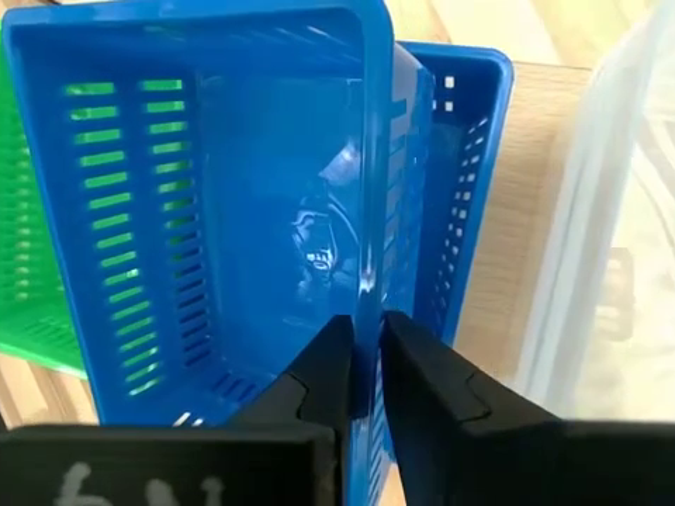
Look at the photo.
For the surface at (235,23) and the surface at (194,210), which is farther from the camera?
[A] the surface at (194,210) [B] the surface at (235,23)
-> A
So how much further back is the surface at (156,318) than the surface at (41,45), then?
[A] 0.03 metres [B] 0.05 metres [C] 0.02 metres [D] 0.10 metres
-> B
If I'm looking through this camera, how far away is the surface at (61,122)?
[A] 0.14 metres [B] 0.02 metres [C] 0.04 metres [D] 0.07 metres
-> A
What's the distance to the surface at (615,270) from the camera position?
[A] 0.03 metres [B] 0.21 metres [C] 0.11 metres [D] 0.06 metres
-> B
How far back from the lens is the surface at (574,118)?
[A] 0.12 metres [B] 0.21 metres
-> B
